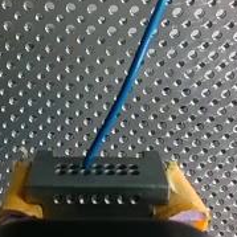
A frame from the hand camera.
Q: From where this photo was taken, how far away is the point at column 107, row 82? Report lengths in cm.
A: It's about 41.0 cm away.
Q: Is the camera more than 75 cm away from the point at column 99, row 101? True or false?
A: false
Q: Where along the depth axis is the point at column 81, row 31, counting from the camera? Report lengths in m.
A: Maybe 0.383 m.
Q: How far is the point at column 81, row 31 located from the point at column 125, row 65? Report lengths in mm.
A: approx 56 mm
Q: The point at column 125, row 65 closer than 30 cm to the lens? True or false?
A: false
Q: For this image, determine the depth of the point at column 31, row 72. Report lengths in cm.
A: Roughly 40.1 cm from the viewpoint.
